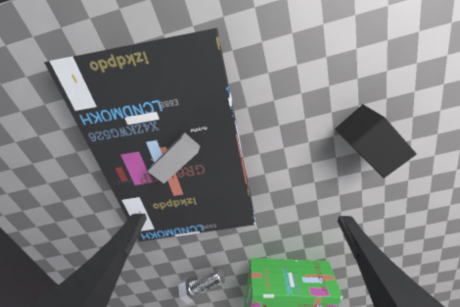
The lateral move that lines the hand up with the book is 9.0 cm left.
For the TCP to aim directly at the box located at (290,300), the required in-plane correction is 6.2 cm right and 22.3 cm down.
Comparing distances from the fingertips to the block located at (375,140) and to the block located at (174,158), the shorter one belongs to the block located at (174,158).
To center the bolt on the tool axis, the gripper moves 6.3 cm left and 23.9 cm down.
For the jaws to reach the spot at (69,5), they need to travel 14.9 cm left, 11.0 cm up and 13.7 cm forward.
To line up with the spot at (121,48), the gripper must shift left.
